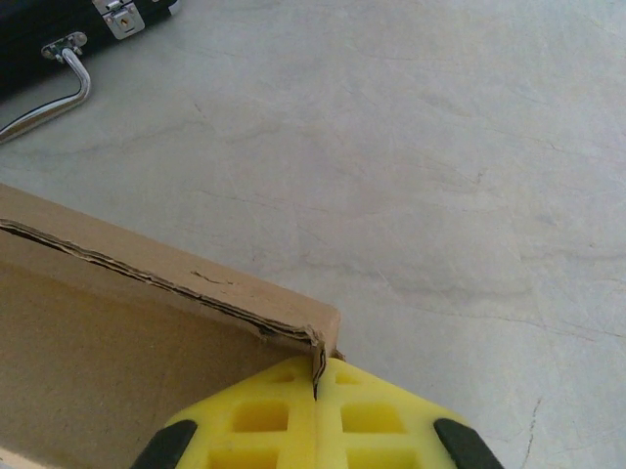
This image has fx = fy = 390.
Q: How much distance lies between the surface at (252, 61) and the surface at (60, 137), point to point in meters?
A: From the surface at (252, 61) to the surface at (60, 137) it is 0.169 m.
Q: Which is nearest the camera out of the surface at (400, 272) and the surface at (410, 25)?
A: Of the surface at (400, 272) and the surface at (410, 25), nearest the camera position is the surface at (400, 272).
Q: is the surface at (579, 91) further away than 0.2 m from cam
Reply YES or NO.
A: YES
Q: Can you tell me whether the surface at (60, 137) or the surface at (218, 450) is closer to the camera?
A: The surface at (60, 137) and the surface at (218, 450) differ in depth, and the closer of them is the surface at (218, 450).
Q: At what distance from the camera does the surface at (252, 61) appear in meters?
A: The surface at (252, 61) sits 0.323 m from the camera.
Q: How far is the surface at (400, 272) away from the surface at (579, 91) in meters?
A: A string stretched from the surface at (400, 272) to the surface at (579, 91) would measure 0.207 m.
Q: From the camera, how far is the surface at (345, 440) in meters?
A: The surface at (345, 440) sits 0.061 m from the camera.
